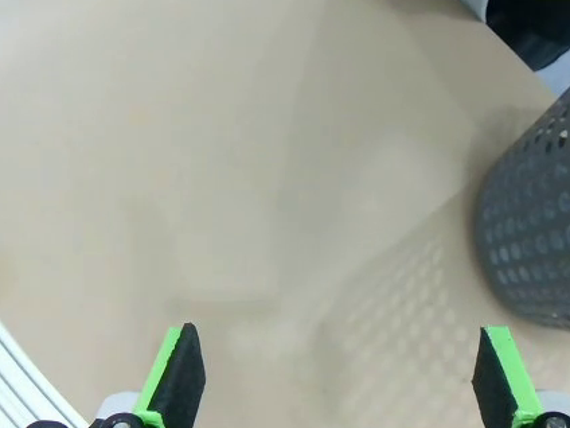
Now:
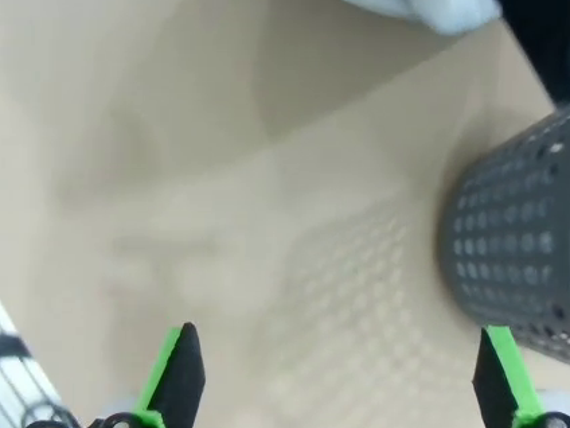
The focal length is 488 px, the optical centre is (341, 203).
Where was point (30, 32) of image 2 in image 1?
[42, 151]
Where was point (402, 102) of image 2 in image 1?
[408, 131]
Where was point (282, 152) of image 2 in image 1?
[308, 208]
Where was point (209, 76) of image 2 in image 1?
[220, 152]
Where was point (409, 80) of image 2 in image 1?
[409, 107]
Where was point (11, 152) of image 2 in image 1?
[53, 267]
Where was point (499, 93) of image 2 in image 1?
[498, 96]
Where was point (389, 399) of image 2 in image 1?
[463, 413]
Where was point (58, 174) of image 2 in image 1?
[102, 277]
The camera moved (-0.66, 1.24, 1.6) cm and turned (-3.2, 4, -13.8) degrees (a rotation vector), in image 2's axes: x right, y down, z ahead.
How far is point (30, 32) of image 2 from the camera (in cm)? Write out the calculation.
Match in image 1: (42, 151)
Lens distortion: too large to triangulate
Estimated depth ~ 34.8 cm
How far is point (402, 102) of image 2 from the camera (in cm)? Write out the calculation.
Match in image 1: (408, 131)
Lens distortion: small
Corrected for the turn = (408, 131) rotated by (3.2, -4, 13.8) degrees = (393, 118)
Disparity in y = 118 - 102 = 16 px
Pixels from centre = 118 - 203 = -85 px
Depth = (focal length * move down - pixels from centre * move ahead) / disparity = (488 * 1.24 - (-85) * 1.6) / 16 = (605.12 - (-136)) / 16 = 741.12 / 16 = 46.3 cm
